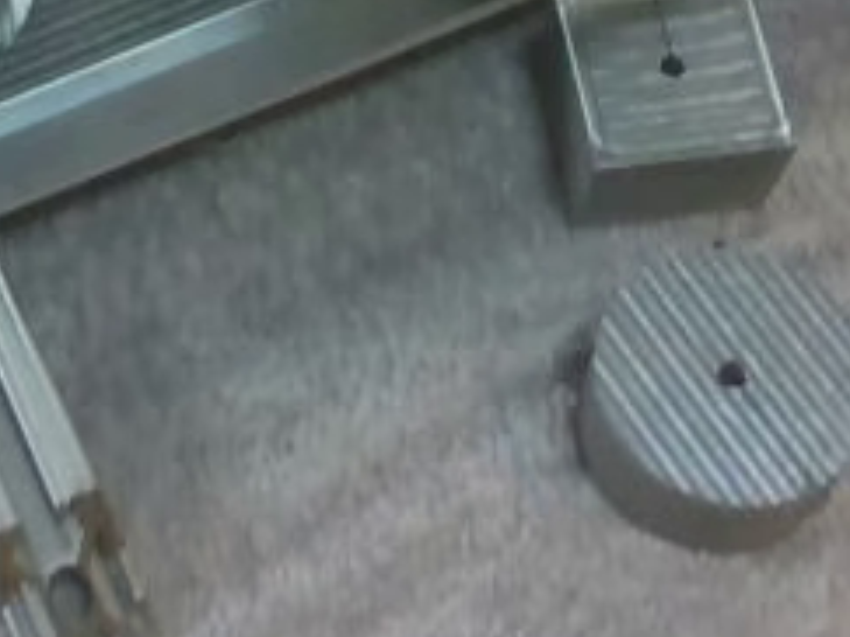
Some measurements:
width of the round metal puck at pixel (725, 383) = 4.8 centimetres
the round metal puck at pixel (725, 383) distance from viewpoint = 38.0 centimetres
